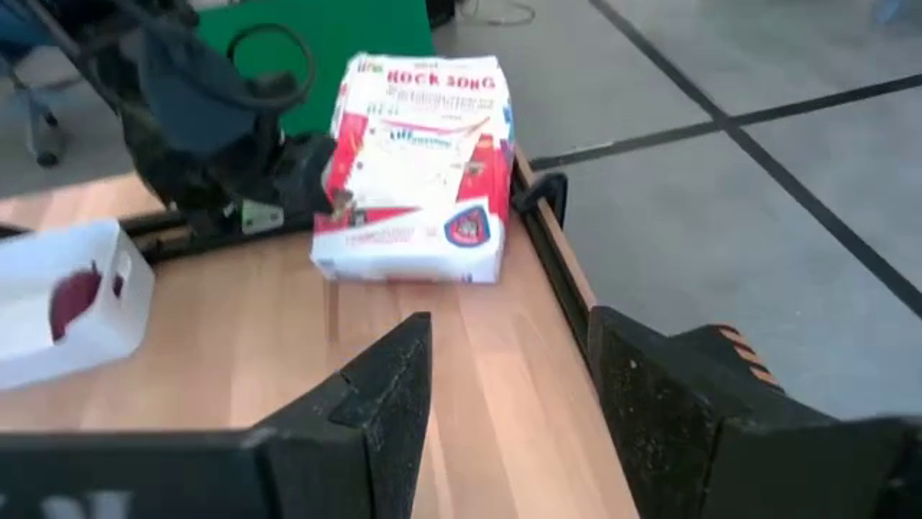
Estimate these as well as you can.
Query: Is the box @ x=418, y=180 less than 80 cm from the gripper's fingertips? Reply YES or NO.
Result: YES
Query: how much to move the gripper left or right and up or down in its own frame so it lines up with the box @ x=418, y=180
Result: 5.6 cm left, 4.3 cm down
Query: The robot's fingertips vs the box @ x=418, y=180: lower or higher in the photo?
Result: lower
